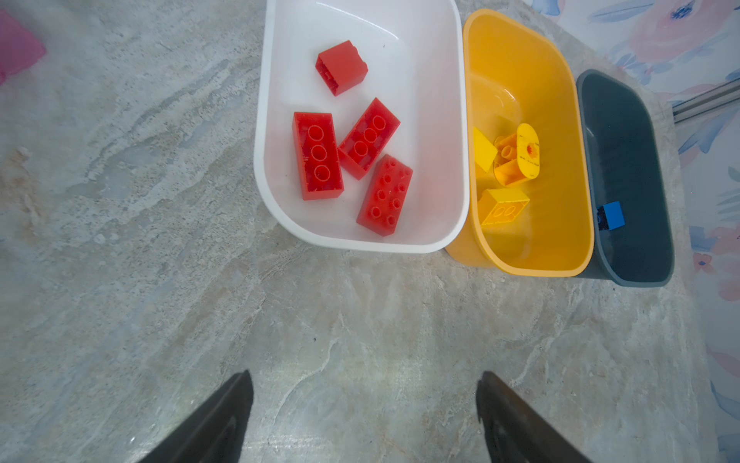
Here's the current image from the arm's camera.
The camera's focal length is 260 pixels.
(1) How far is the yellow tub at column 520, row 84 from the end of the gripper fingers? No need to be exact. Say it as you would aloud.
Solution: thirty-eight centimetres
